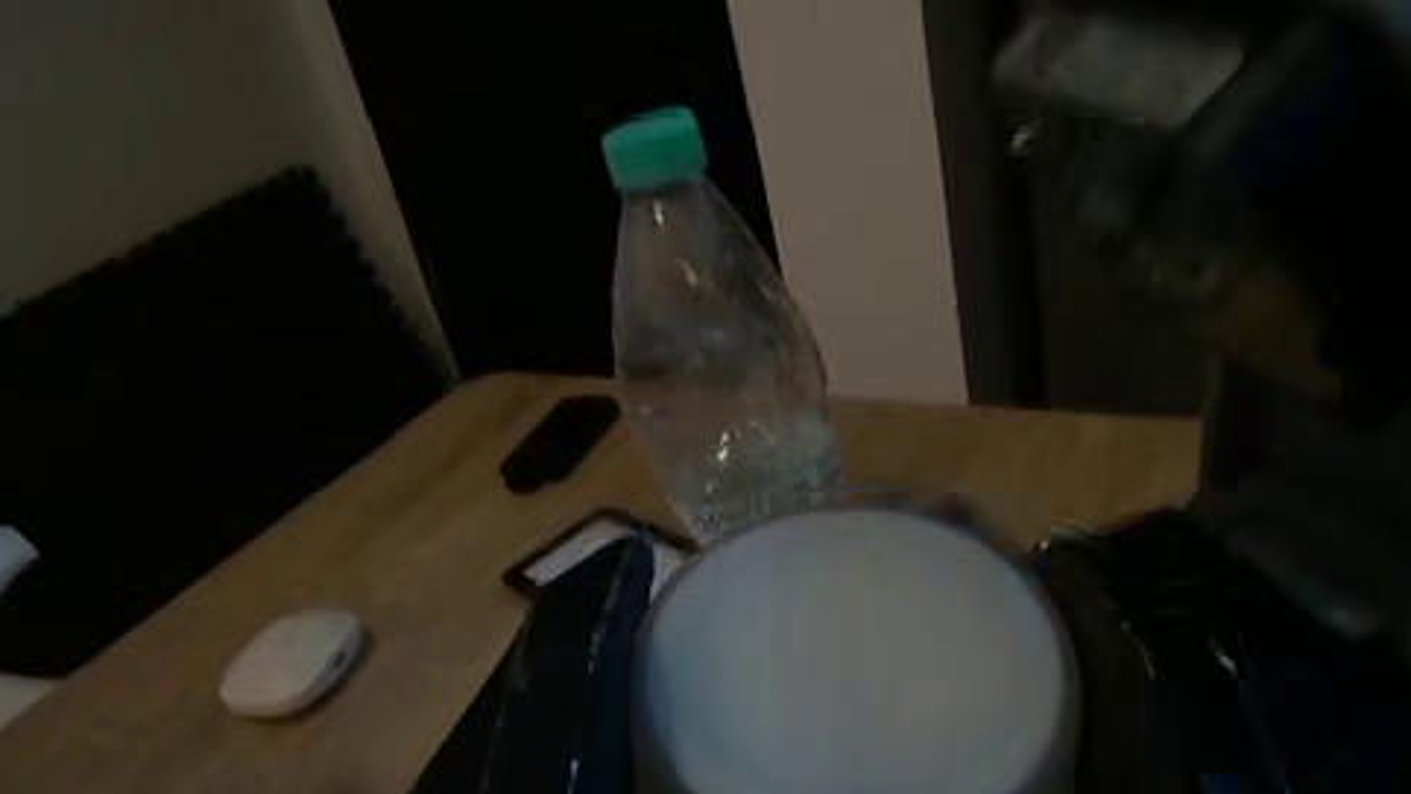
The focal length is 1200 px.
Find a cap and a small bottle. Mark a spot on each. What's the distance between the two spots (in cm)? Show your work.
Cap: pixel (657, 150), depth ≈ 36.6 cm
Small bottle: pixel (721, 373), depth ≈ 38.1 cm
Offset in the image plane ≈ 7.0 cm
Depth offset = 38.1 - 36.6 = 1.5 cm
Straight-line distance = sqrt(offset in the image plane^2 + depth offset^2) = sqrt(7.0^2 + 1.5^2) = 7.2 cm
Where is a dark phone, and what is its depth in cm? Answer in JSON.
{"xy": [545, 458], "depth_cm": 64.1}
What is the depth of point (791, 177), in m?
0.898
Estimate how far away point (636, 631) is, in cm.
9.6
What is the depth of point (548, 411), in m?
0.697
